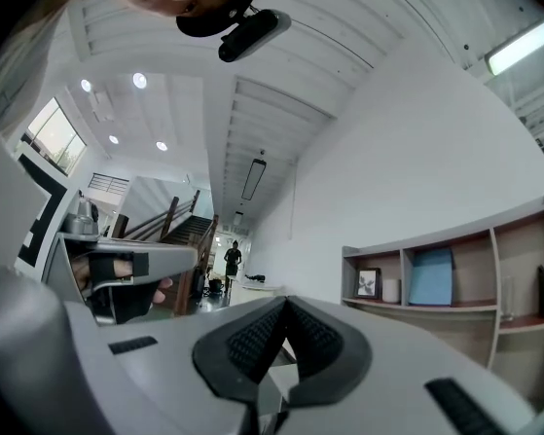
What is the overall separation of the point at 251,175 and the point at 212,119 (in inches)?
37.74

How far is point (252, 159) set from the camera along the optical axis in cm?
238.1

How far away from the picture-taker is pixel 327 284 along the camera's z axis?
914 millimetres

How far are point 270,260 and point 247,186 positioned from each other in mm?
1311

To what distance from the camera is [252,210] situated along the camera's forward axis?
4.264 metres

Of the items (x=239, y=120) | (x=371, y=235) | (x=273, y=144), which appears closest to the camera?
(x=371, y=235)

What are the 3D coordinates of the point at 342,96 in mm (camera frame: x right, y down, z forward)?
(689, -1268, 1180)

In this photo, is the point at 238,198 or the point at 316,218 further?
the point at 238,198

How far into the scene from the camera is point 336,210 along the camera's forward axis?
1.036 metres

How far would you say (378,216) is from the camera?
668 millimetres

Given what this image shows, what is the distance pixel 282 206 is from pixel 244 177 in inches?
42.76

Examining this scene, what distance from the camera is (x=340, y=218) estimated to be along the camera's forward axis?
0.970 m

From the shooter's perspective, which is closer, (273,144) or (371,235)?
(371,235)

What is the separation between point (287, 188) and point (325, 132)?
1.046m

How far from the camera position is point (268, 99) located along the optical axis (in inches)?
55.96

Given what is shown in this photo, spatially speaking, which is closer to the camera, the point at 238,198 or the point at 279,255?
the point at 279,255

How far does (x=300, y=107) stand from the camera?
4.766 ft

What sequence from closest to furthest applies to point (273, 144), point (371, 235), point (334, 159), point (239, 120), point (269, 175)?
point (371, 235), point (334, 159), point (239, 120), point (273, 144), point (269, 175)

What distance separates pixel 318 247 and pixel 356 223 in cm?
41.6

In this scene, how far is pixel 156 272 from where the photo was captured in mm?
98

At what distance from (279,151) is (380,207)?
1.811 metres

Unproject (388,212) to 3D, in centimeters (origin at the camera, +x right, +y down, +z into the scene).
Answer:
(58.3, -3.1, 60.6)

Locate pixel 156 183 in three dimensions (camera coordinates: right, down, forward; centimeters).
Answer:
(-271.9, -81.2, 298.8)
